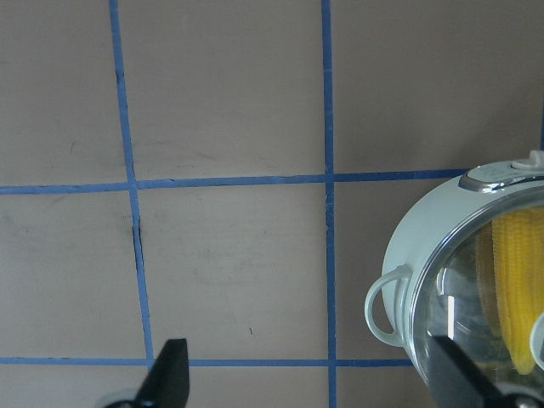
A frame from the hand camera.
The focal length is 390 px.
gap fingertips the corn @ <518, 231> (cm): 30.3
